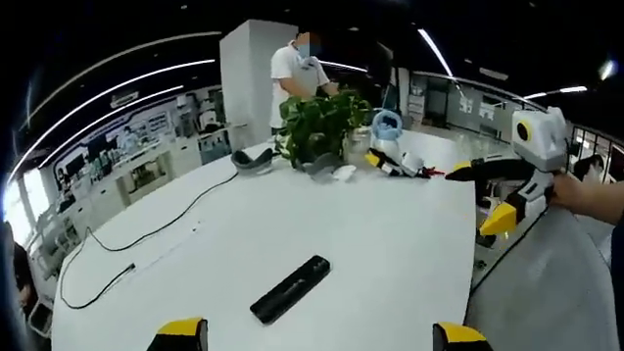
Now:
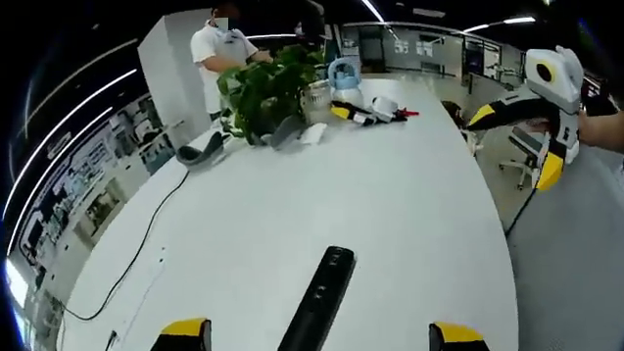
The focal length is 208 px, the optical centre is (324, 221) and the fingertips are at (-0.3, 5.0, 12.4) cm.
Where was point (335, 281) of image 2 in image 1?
[309, 279]
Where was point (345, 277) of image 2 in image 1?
[318, 278]
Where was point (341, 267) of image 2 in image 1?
[318, 270]
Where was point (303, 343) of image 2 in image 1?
[271, 311]
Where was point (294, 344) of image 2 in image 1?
[265, 308]
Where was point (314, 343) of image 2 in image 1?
[277, 312]
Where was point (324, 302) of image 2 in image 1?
[296, 289]
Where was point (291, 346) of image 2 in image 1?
[261, 307]
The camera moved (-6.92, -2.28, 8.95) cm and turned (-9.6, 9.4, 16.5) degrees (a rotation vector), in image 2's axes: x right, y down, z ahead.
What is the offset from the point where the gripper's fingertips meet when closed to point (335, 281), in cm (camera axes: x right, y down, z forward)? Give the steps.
In image 1: (309, 279)
Lens distortion: small
Corrected for the turn = (309, 279) rotated by (9.6, -9.4, -16.5) degrees = (288, 251)
Parallax in x = 288 - 335 = -47 px
Pixels from centre = 288 - 324 = -36 px
Depth = (focal length · move right - pixels from centre · move ahead) / parallax = (208 · (-6.92) - (-36) · 8.95) / (-47) = (-1439.36 - (-322.2)) / (-47) = -1117.16 / (-47) = 23.8 cm
Right of the camera ≈ 1.3 cm
Down from the camera ≈ 7.1 cm
Offset = (right, down, depth) - fingertips = (1.3, 7.1, 23.8) - (-0.3, 5.0, 12.4) = (1.6, 2.1, 11.4) cm
Would the fingertips close on that exact spot? no
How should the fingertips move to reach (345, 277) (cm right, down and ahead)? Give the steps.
In image 1: (318, 278)
Lens distortion: small
Corrected for the turn = (318, 278) rotated by (9.6, -9.4, -16.5) degrees = (296, 247)
Parallax in x = 296 - 345 = -49 px
Pixels from centre = 296 - 324 = -28 px
Depth = (focal length · move right - pixels from centre · move ahead) / parallax = (208 · (-6.92) - (-28) · 8.95) / (-49) = (-1439.36 - (-250.6)) / (-49) = -1188.76 / (-49) = 24.3 cm
Right of the camera ≈ 2.5 cm
Down from the camera ≈ 6.8 cm
Offset = (right, down, depth) - fingertips = (2.5, 6.8, 24.3) - (-0.3, 5.0, 12.4) = (2.8, 1.8, 11.9) cm
Would the fingertips close on that exact spot? no
